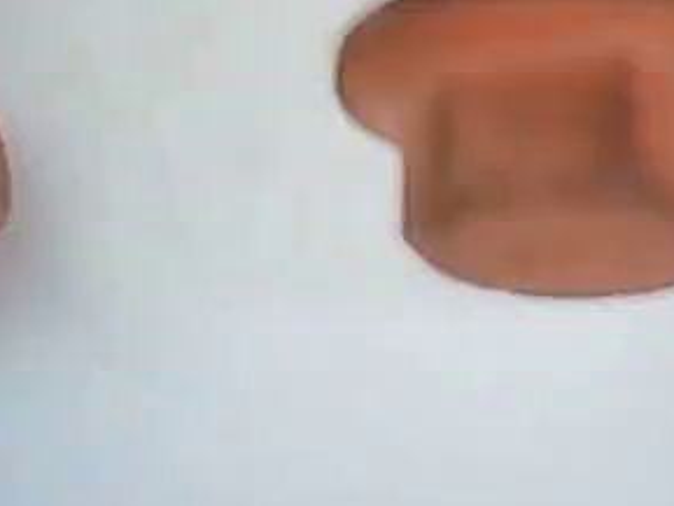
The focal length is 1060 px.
1. How far back is the point at (269, 143) relative to the copper bolt at (572, 124), as seen by the camera in m? Return JSON.
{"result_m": 0.125}
2. Which is nearer to the camera, would you say: the point at (481, 64) or the point at (3, 502)? Return JSON.
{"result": "point at (481, 64)"}
3. Tell me the distance from the camera to the point at (465, 388). Measure in m. Return JSON.
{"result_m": 0.218}
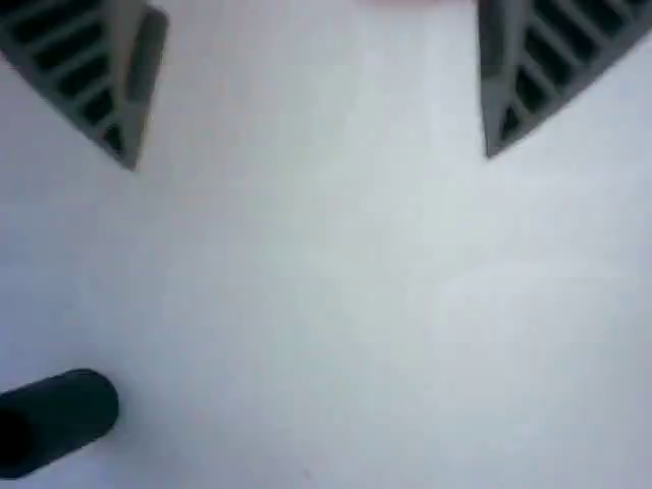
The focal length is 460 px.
4. How far back is the point at (173, 292) relative to the black sleeve at (51, 418), as seen by the camera in m? Return JSON.
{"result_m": 0.031}
5. Tell me the distance from the camera to the point at (415, 414). Measure in m. Return JSON.
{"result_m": 0.236}
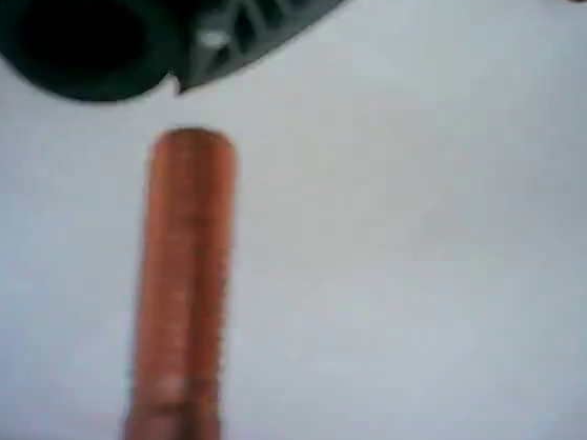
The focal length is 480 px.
6. Tell me the distance from the camera to the point at (509, 318). Measure in m. Return JSON.
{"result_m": 0.207}
